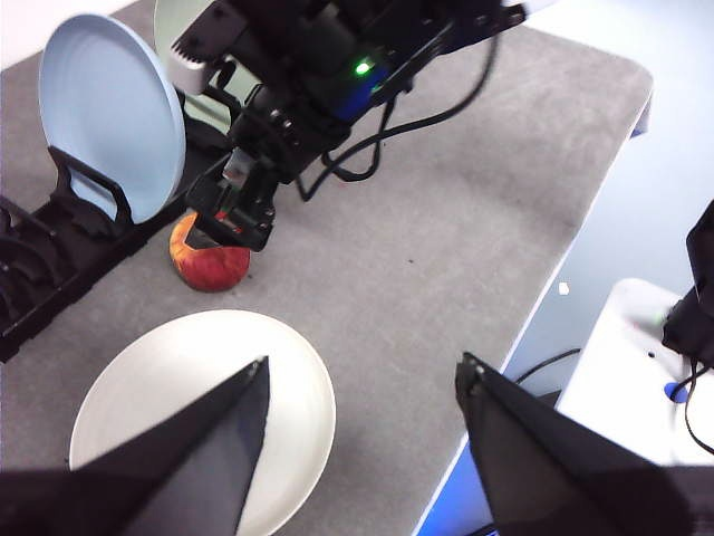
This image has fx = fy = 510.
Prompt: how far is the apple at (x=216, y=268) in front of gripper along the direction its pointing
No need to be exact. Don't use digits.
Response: thirty-two centimetres

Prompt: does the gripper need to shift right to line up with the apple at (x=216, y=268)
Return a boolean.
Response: false

